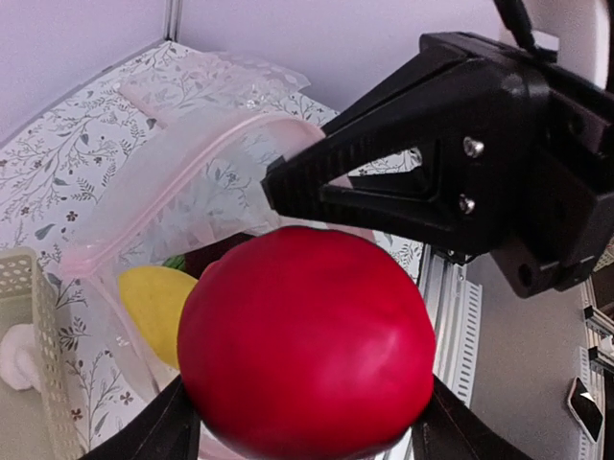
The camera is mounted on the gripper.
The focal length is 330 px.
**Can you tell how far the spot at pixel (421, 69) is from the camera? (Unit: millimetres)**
92 millimetres or so.

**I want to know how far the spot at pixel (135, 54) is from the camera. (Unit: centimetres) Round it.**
62 centimetres or so.

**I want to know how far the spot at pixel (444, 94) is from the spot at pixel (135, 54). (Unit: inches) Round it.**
roughly 31 inches

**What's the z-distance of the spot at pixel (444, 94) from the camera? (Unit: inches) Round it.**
The camera is 3 inches from the spot at pixel (444, 94).

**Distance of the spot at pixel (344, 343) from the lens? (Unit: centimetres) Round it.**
I'd say 6 centimetres.

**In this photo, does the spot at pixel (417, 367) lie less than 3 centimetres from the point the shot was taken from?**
no

